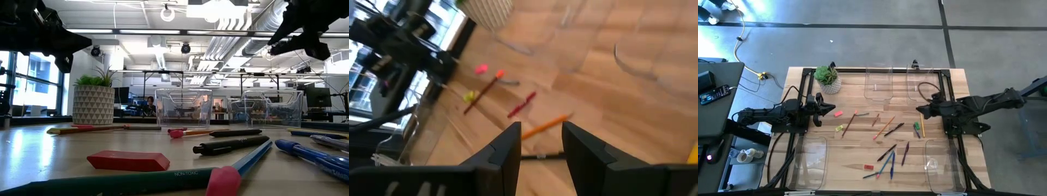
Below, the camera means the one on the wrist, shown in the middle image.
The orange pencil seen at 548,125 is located 229 mm from the end effector's fingertips.
